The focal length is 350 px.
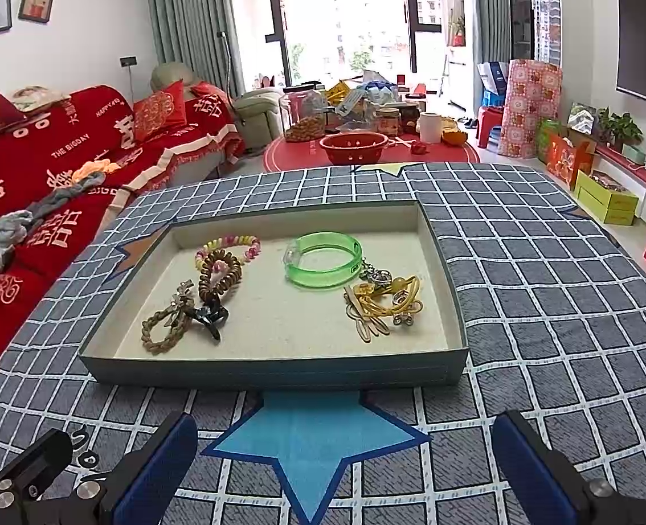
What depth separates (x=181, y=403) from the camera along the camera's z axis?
0.724ft

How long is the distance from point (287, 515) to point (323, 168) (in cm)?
52.7

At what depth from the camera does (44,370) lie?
0.265 metres

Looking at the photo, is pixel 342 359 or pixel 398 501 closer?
pixel 398 501

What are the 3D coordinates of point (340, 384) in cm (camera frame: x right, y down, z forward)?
(1.1, 7.7, 21.2)

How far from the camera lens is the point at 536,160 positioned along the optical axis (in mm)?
2219

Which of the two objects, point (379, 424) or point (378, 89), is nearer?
point (379, 424)

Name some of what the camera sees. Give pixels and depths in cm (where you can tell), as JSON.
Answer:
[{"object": "brown coil tie", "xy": [218, 273]}, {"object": "green bangle", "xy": [323, 260]}, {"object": "braided brown band", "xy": [162, 329]}, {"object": "pastel bead bracelet", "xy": [229, 242]}, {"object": "shallow grey-green box", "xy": [273, 373], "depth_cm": 20.8}, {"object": "bowl", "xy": [352, 145]}]

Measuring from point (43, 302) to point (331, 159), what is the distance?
2.422 ft

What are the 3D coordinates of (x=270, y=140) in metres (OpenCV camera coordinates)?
(-0.406, -0.955, 2.594)

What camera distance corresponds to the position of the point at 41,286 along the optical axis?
2.489ft

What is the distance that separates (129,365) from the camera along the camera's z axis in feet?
0.717

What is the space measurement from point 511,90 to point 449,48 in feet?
7.474

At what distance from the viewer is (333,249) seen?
0.353 metres

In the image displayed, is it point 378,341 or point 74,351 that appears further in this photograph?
point 74,351

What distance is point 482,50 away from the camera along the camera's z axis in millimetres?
2663

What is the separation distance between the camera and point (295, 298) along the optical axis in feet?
0.972

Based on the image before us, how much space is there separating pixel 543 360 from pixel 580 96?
2.808 metres
